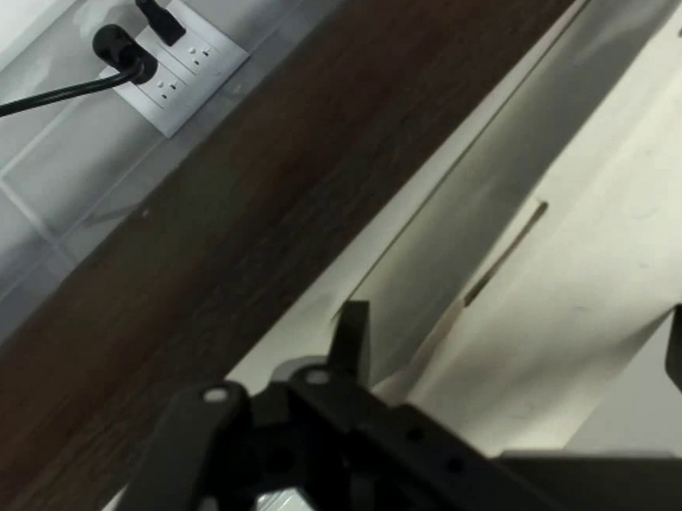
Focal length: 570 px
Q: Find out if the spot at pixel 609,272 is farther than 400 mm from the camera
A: no
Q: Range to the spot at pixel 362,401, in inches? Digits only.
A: 4.2
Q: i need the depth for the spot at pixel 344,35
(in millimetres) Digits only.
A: 176
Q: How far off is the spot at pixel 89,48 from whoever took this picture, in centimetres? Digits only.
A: 64.3
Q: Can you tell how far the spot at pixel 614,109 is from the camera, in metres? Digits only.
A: 0.145
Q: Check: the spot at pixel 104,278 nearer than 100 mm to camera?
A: no
